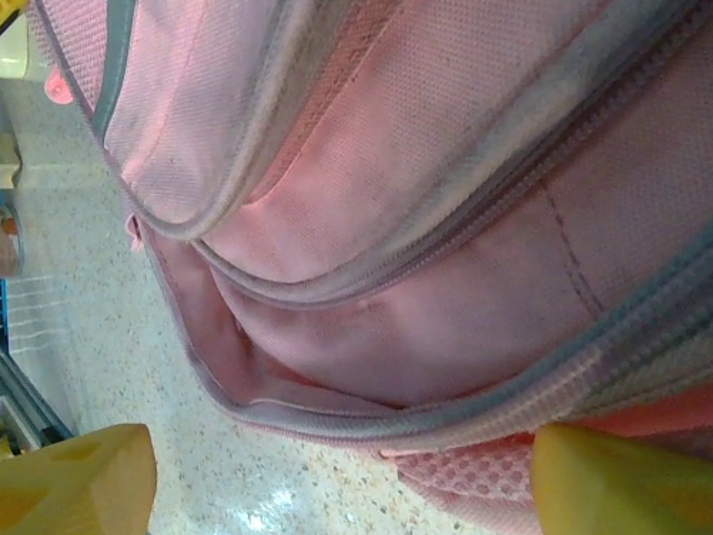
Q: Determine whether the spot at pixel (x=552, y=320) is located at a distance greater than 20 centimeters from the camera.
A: no
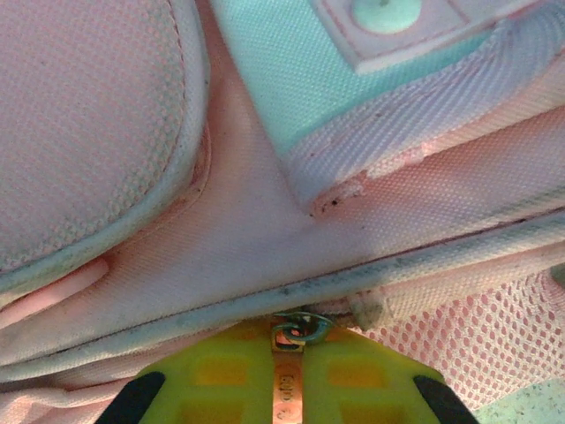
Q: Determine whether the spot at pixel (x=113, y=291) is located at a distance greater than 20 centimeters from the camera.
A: no
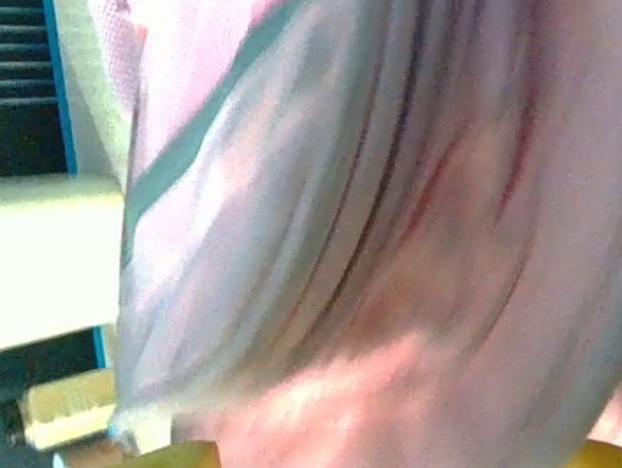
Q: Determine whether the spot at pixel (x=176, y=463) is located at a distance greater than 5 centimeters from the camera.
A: yes
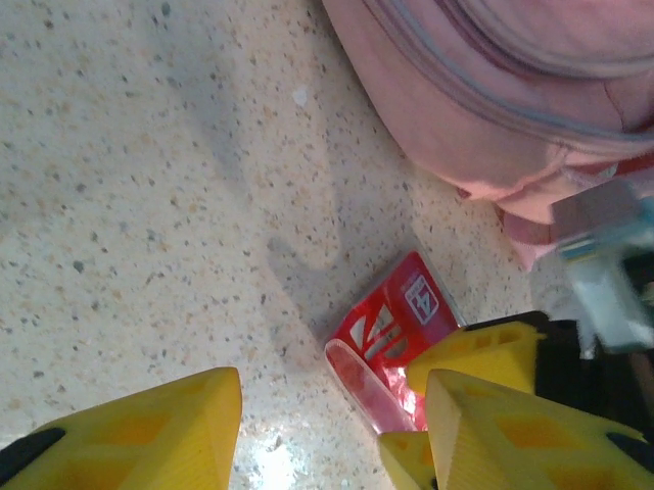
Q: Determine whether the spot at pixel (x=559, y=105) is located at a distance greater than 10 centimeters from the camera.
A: yes
